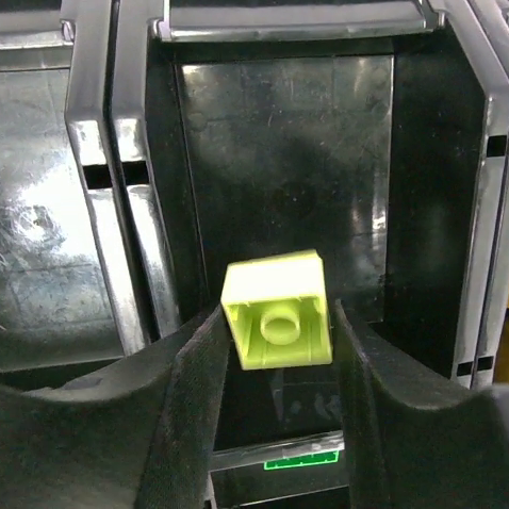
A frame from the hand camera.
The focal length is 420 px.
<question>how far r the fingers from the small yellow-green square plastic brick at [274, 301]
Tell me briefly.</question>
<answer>Measured from the fingertips, the small yellow-green square plastic brick at [274, 301] is 1.3 cm away.</answer>
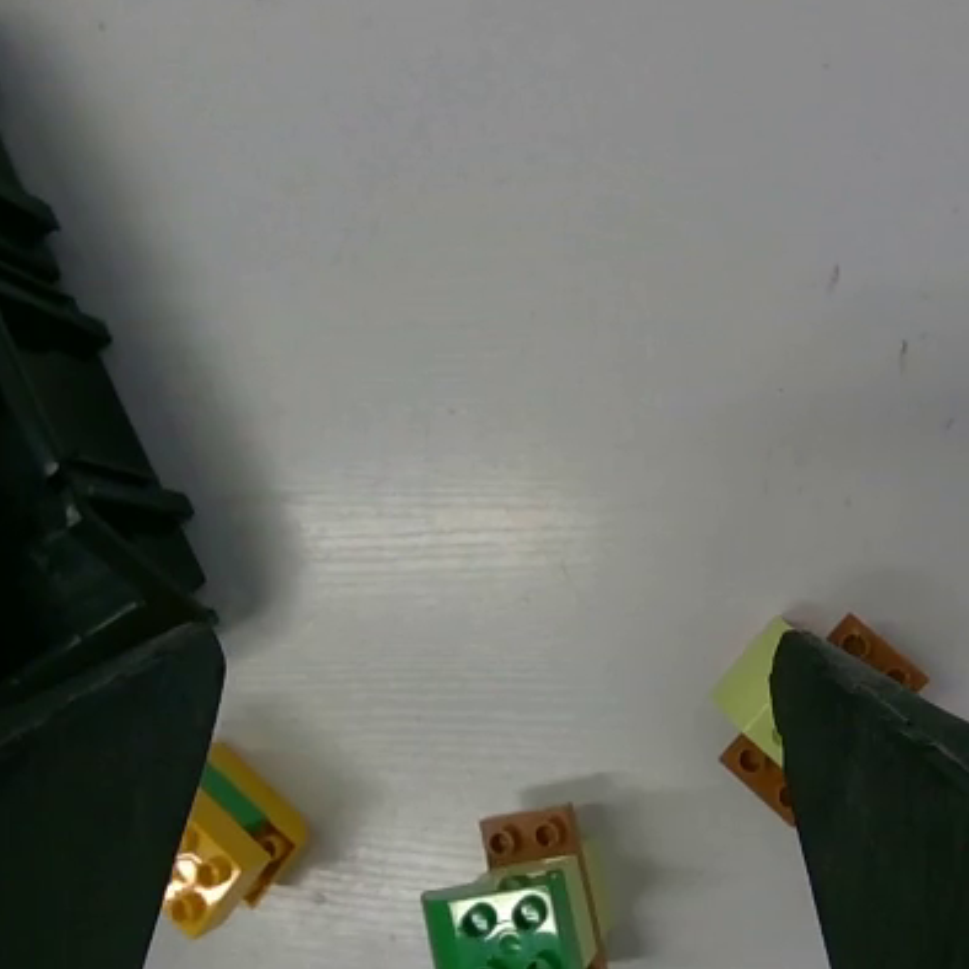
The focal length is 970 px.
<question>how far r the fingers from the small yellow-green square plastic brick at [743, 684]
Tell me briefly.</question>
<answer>Measured from the fingertips, the small yellow-green square plastic brick at [743, 684] is 15.6 cm away.</answer>
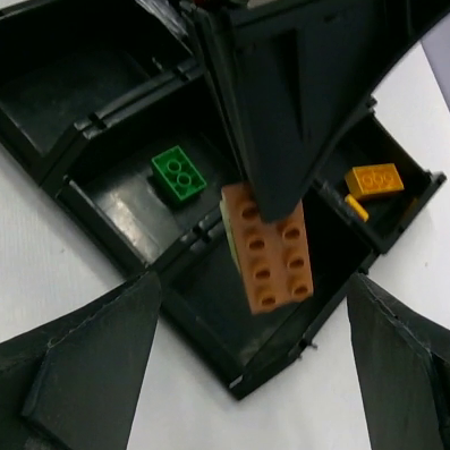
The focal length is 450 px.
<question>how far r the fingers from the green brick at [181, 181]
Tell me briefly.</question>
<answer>Measured from the fingertips, the green brick at [181, 181] is 29.3 cm away.</answer>
